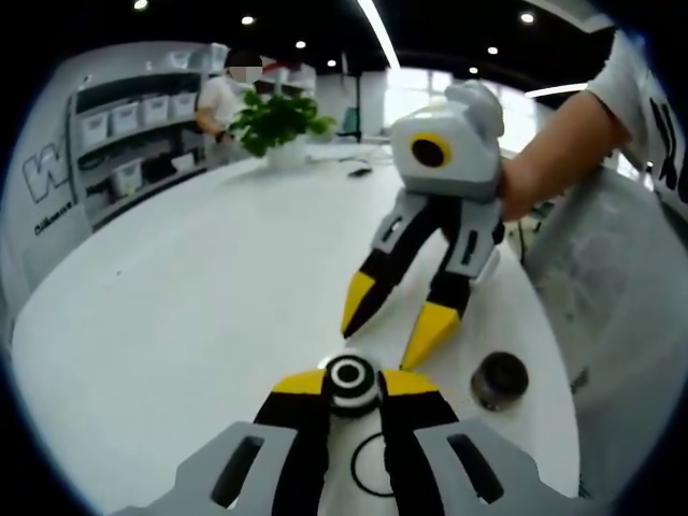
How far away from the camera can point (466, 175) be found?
0.121 metres

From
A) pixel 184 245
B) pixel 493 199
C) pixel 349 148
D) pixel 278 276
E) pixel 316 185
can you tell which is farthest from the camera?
pixel 349 148

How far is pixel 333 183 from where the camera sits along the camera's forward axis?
55.3cm

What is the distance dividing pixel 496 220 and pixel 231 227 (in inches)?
14.45

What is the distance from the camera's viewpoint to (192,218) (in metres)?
0.396

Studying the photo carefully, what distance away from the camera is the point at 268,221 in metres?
0.354

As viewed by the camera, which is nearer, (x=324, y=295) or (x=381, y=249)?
(x=381, y=249)

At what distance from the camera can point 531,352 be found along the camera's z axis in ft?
0.461

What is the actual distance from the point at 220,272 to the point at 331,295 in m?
0.138

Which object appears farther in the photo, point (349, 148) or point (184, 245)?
point (349, 148)

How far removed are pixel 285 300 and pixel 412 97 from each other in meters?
5.001

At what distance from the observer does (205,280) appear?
0.739 feet

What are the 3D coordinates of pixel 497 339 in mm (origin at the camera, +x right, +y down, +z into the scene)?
(124, 64, 158)

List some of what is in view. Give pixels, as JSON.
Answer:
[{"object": "wall", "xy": [65, 129]}]

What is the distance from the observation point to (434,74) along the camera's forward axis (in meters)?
3.252

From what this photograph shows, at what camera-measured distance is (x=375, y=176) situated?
0.617m

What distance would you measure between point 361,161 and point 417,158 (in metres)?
0.766

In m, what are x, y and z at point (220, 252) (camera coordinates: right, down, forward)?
(-0.177, -0.016, 0.277)
